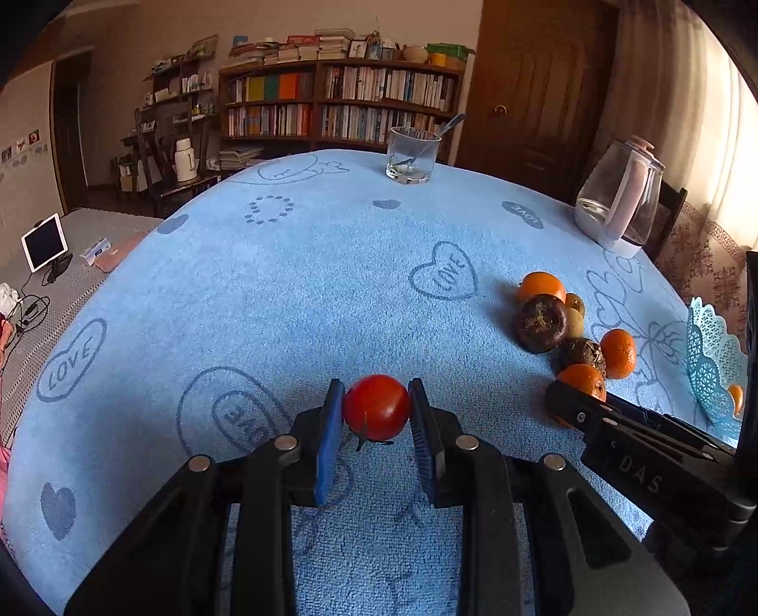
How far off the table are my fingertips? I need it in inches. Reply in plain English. To bring its tips level with the table, the hand must descend 0.8 inches.
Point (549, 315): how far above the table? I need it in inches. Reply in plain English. Measured up from the table, point (549, 315) is at 1.0 inches.
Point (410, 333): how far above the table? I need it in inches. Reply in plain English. Relative to the table, the height of point (410, 333) is 0.0 inches.
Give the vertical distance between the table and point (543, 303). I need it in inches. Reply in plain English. Measured up from the table, point (543, 303) is at 1.2 inches.
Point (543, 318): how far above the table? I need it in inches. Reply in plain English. Point (543, 318) is 0.9 inches above the table.
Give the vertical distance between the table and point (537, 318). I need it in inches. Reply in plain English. Point (537, 318) is 0.9 inches above the table.
